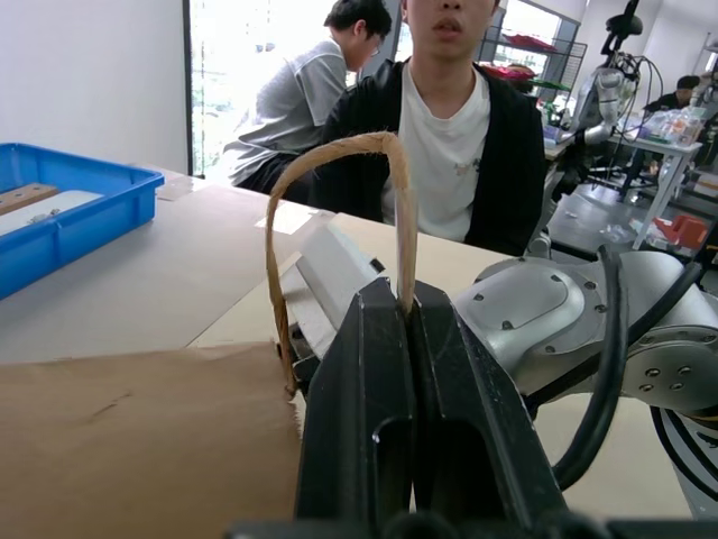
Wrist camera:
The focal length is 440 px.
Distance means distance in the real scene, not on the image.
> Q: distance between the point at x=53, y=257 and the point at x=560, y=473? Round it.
My estimate is 48 centimetres.
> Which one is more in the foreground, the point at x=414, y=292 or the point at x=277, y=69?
Looks like the point at x=414, y=292.
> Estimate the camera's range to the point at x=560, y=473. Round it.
It's roughly 15 centimetres from the lens.
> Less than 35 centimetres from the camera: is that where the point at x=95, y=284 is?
no
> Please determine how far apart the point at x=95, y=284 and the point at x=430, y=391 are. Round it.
It's about 47 centimetres.
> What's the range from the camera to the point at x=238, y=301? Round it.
Somewhere near 45 centimetres.
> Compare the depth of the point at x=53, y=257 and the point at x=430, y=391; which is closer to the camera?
The point at x=430, y=391, by the look of it.
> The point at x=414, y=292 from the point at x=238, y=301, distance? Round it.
That's roughly 39 centimetres.
